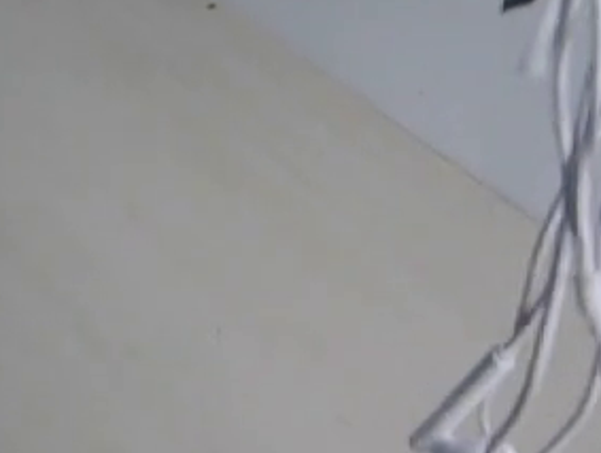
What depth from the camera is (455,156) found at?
0.72 meters

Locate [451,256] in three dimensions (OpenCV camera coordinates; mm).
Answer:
(93, 18, 640)

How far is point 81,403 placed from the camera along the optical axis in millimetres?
524

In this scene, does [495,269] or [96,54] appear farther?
[96,54]

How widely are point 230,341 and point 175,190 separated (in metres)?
0.14

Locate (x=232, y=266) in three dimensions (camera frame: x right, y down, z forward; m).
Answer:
(-0.039, 0.024, 0.616)

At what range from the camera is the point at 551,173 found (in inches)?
25.69

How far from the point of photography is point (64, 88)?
0.76 metres

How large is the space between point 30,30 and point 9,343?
0.34 m

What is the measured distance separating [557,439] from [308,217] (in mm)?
223

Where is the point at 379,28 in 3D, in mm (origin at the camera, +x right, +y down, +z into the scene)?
(56, -141, 746)

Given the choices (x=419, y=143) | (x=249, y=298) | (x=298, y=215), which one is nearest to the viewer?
(x=249, y=298)

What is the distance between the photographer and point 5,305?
57.8 centimetres

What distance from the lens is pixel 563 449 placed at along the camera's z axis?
0.52 meters

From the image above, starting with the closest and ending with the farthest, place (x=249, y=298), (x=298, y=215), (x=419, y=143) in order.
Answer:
(x=249, y=298) → (x=298, y=215) → (x=419, y=143)

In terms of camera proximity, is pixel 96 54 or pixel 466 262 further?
pixel 96 54

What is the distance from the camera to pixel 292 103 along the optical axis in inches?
30.33

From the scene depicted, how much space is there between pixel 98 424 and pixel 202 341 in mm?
76

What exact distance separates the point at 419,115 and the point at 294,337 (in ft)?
0.77

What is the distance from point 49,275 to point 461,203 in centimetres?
26.4

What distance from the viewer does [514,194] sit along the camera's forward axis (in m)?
0.69

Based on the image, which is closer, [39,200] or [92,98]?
[39,200]

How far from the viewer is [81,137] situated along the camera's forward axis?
2.337 feet
